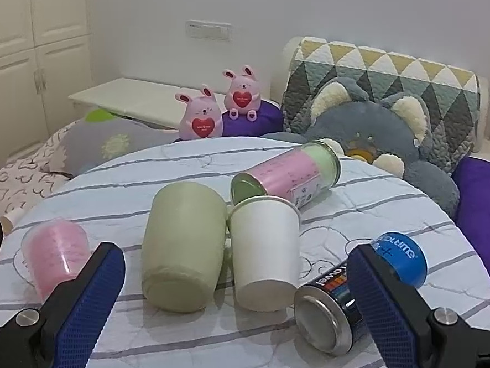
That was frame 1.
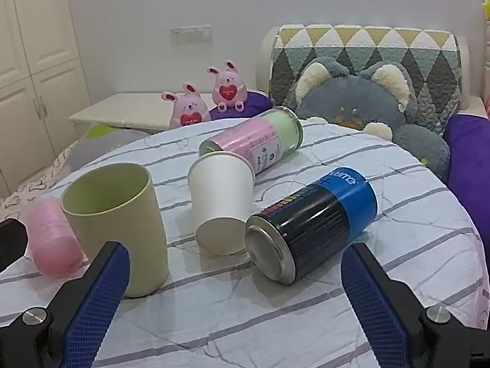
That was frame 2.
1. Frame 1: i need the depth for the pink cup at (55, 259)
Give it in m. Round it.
0.24
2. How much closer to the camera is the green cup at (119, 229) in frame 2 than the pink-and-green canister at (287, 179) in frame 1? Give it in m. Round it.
0.13
